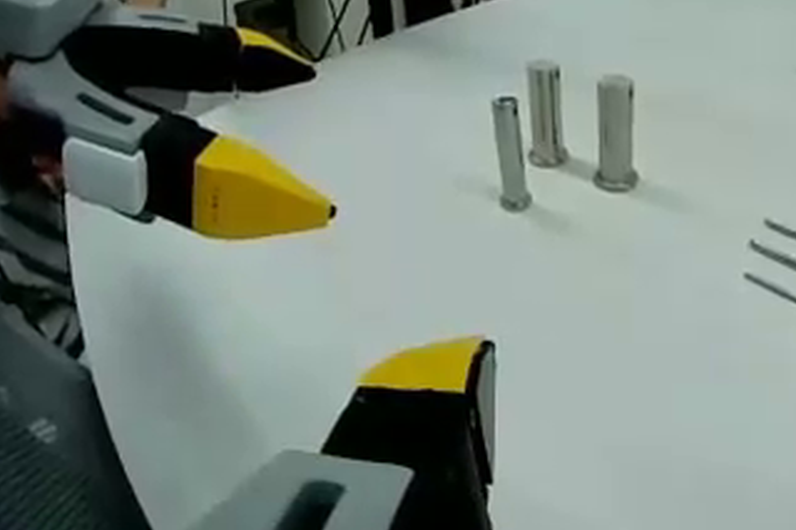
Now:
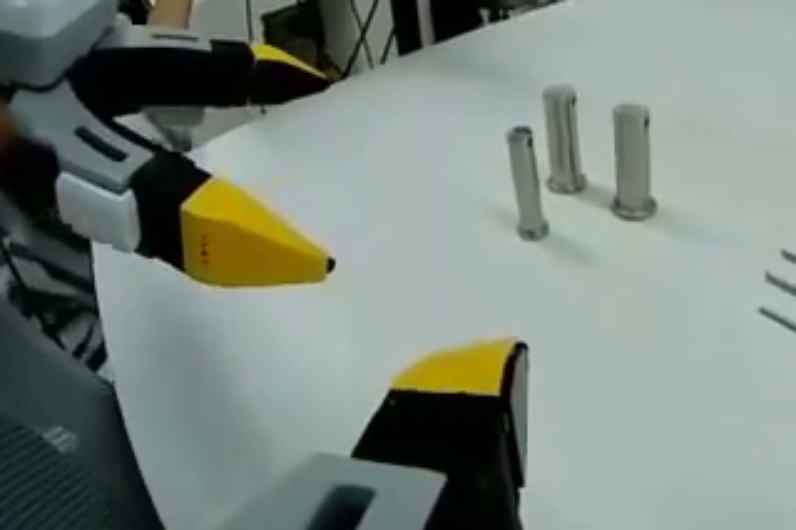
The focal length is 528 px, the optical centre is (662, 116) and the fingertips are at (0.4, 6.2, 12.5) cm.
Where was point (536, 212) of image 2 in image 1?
[519, 183]
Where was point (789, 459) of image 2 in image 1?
[780, 422]
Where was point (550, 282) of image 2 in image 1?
[533, 252]
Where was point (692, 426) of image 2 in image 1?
[681, 391]
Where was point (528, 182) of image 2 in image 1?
[512, 153]
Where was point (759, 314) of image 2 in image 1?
[744, 280]
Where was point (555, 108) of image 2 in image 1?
[539, 81]
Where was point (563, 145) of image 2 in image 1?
[545, 118]
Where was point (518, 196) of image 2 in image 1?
[502, 167]
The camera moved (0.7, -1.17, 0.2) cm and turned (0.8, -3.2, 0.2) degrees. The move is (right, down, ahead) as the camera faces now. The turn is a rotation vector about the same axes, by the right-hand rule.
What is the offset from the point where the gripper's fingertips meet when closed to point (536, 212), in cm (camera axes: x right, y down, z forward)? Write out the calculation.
Match in image 1: (519, 183)
Lens distortion: small
Without the rotation = (519, 183) rotated by (-0.8, 3.2, -0.2) degrees = (550, 190)
Disparity in y = 190 - 212 = -22 px
Pixels from centre = 190 - 116 = 74 px
Depth = (focal length · move down - pixels from centre · move ahead) / disparity = (528 · (-1.17) - 74 · 0.2) / (-22) = (-617.76 - 14.8) / (-22) = -632.56 / (-22) = 28.8 cm
Right of the camera ≈ -7.1 cm
Down from the camera ≈ 5.4 cm
Offset = (right, down, depth) - fingertips = (-7.1, 5.4, 28.8) - (0.4, 6.2, 12.5) = (-7.5, -0.8, 16.3) cm
Between the fingers? no
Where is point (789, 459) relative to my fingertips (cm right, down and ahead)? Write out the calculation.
Match in image 1: (780, 422)
Lens distortion: too large to triangulate
Depth ≈ 16.2 cm
Right of the camera ≈ 4.7 cm
Down from the camera ≈ 12.7 cm
Offset = (right, down, depth) - fingertips = (4.7, 12.7, 16.2) - (0.4, 6.2, 12.5) = (4.3, 6.5, 3.7) cm
Between the fingers? no
